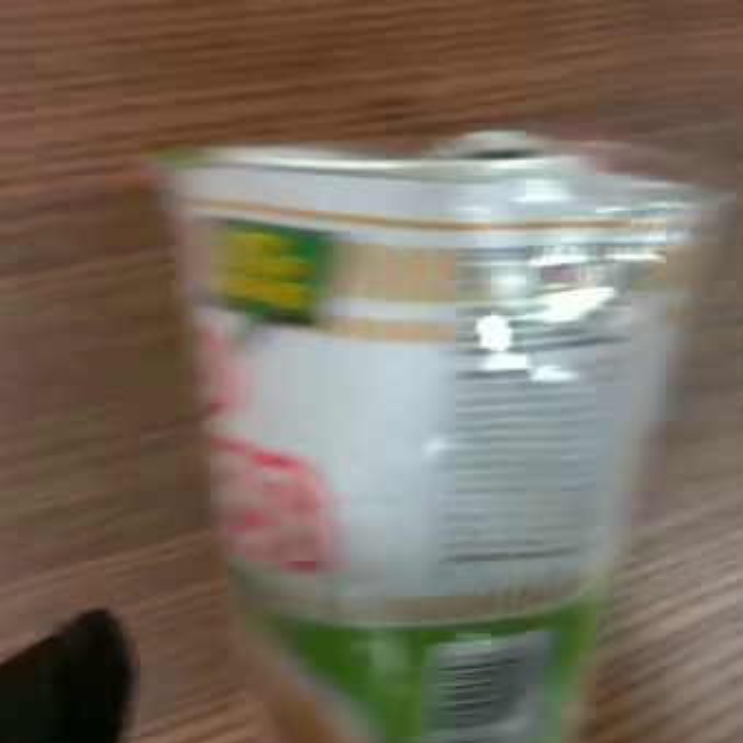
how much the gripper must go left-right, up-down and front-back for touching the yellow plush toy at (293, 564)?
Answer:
not in frame
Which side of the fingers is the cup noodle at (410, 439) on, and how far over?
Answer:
0.2 in to the left
